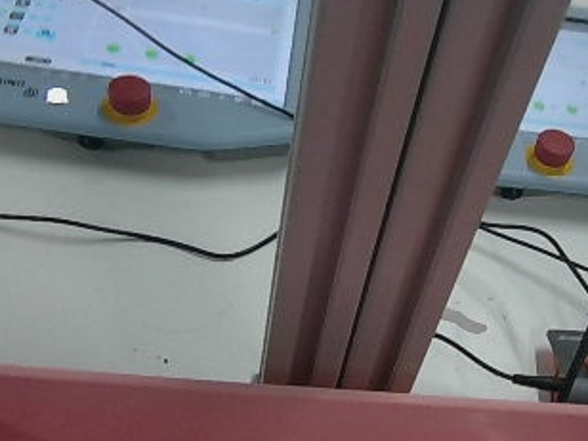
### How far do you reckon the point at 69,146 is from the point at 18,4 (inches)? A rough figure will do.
5 inches or so.

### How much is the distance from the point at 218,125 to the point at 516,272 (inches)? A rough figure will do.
Around 9 inches.

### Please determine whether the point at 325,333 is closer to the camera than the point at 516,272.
yes

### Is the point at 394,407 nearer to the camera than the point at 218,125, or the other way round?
Should be the point at 394,407.

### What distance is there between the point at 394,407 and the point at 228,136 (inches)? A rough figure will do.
Estimated: 14 inches.

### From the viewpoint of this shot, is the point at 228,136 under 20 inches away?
no

